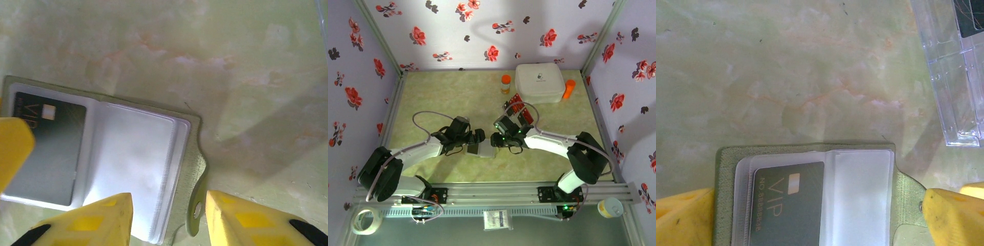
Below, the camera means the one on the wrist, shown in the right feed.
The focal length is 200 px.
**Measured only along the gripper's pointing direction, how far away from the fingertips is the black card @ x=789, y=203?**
1.0 centimeters

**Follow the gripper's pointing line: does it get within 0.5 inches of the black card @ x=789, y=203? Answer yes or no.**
no

